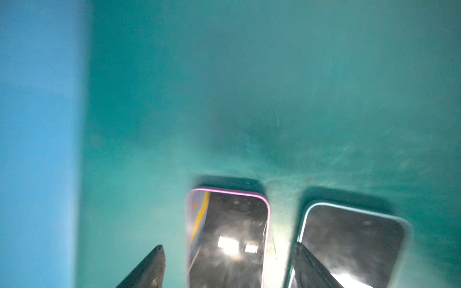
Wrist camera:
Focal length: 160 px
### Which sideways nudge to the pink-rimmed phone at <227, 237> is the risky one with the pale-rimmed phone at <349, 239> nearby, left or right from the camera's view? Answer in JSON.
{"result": "right"}

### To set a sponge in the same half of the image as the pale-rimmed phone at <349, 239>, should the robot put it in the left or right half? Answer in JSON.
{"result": "right"}

